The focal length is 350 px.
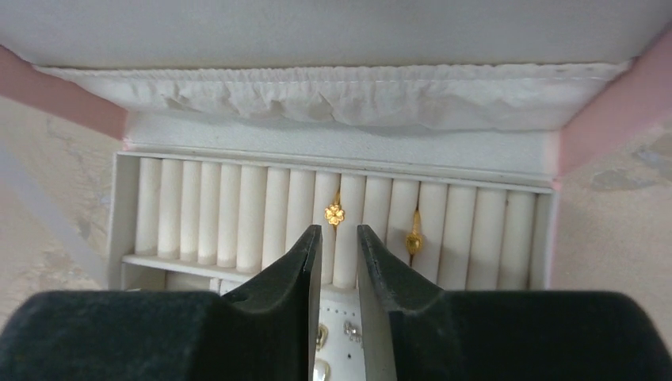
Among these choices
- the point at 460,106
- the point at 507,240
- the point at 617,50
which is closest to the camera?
the point at 617,50

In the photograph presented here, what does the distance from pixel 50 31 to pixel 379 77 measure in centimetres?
11.8

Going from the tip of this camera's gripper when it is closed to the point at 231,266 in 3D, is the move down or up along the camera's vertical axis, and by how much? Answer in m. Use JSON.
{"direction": "down", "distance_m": 0.024}

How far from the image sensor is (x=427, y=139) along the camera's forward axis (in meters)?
0.153

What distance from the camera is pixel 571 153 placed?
13.2cm

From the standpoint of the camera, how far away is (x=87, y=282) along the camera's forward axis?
307 millimetres

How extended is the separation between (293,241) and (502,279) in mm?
104

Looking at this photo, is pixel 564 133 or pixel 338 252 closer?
pixel 564 133

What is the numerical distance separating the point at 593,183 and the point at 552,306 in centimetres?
22.0

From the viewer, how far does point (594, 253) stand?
20.8 centimetres

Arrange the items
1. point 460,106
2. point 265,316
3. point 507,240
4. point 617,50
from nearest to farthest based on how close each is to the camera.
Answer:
point 265,316
point 617,50
point 460,106
point 507,240

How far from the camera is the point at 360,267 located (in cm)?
16.1

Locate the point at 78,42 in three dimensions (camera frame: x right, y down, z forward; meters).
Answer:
(-0.097, -0.057, 0.126)

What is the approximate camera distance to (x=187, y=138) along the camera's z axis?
184 millimetres

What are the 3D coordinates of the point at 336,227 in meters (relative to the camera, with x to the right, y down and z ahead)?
(-0.003, 0.016, 0.178)

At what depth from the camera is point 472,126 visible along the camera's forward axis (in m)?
0.141

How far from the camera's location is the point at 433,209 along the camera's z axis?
166 millimetres

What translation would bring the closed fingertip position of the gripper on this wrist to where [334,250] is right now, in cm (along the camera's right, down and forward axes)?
(-0.3, 1.3, 2.9)

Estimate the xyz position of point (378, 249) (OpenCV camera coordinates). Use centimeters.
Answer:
(1.2, 1.7, 11.1)

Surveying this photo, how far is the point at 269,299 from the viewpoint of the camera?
7.1 centimetres

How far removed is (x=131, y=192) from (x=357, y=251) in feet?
0.447

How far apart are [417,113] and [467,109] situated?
0.018 metres

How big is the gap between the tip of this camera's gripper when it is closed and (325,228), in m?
0.031

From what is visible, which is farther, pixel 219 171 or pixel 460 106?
pixel 219 171

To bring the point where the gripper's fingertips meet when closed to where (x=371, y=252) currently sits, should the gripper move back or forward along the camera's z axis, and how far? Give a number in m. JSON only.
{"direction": "back", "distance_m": 0.040}

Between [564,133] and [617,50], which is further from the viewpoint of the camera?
[564,133]

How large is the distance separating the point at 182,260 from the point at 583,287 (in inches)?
9.57
